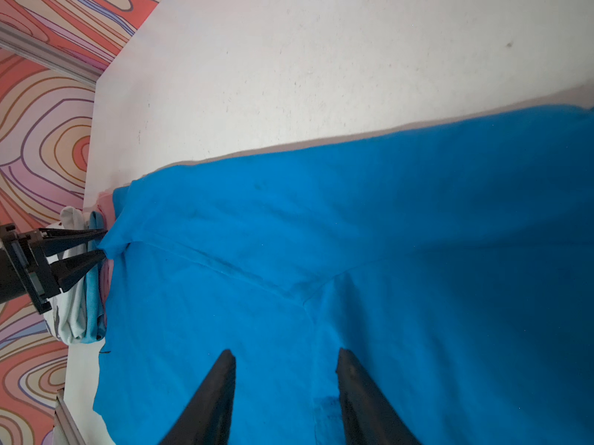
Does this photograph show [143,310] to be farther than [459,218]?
Yes

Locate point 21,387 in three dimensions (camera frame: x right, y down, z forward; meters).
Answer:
(-0.607, 0.341, 0.510)

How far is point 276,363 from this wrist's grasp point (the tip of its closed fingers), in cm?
10.0

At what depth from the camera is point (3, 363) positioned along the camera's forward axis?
1.605 ft

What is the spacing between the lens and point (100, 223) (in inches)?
15.74

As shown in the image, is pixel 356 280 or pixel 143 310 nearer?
pixel 356 280

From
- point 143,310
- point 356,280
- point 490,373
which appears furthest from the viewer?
point 143,310

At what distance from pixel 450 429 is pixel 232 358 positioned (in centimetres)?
10.9

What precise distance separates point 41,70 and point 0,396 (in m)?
0.681

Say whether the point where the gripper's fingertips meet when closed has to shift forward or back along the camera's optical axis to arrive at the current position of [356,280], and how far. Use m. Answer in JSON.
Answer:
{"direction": "forward", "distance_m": 0.057}

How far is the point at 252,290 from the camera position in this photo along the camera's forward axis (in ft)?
0.664

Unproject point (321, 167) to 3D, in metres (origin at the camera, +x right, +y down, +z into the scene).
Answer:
(0.016, -0.034, 0.168)

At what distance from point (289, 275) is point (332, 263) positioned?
3.6 cm

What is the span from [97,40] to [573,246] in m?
0.786

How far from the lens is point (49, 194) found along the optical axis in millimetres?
556

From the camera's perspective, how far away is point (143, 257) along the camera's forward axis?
0.328m

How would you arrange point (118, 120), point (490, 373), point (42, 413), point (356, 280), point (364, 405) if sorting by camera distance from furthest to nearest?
point (42, 413), point (118, 120), point (356, 280), point (490, 373), point (364, 405)

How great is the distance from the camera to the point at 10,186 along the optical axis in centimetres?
50.3

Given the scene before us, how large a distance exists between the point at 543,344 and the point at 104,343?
0.496 m

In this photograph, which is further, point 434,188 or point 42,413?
point 42,413

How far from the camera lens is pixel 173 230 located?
285 mm

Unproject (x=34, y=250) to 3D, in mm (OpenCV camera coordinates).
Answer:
(-305, 30, 271)

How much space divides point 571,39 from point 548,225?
7.5 centimetres

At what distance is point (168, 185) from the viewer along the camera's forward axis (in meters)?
0.294

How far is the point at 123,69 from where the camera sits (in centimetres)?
47.1

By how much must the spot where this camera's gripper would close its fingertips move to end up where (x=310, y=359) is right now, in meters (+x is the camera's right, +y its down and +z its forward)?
(0.015, 0.034, 0.072)

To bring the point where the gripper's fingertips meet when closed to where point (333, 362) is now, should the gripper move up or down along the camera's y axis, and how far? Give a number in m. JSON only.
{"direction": "down", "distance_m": 0.030}
